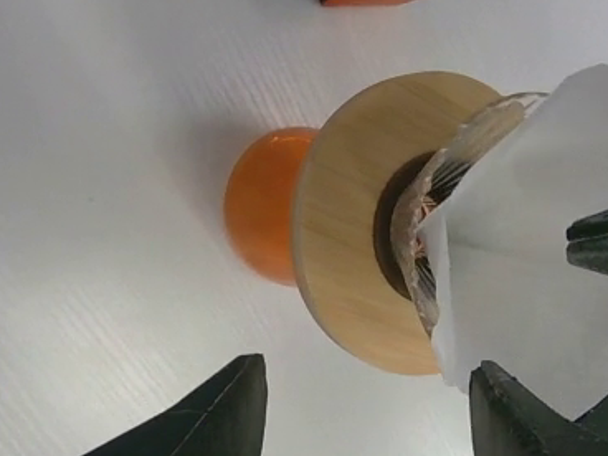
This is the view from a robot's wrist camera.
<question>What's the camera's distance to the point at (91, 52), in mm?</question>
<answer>329 mm from the camera.</answer>
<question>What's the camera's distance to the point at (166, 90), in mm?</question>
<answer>345 mm from the camera.</answer>
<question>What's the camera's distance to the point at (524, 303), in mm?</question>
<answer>212 mm from the camera.</answer>
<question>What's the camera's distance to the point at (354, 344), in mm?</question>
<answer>242 mm from the camera.</answer>
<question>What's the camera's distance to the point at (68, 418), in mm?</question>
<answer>337 mm from the camera.</answer>
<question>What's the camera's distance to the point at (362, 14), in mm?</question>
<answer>387 mm from the camera.</answer>
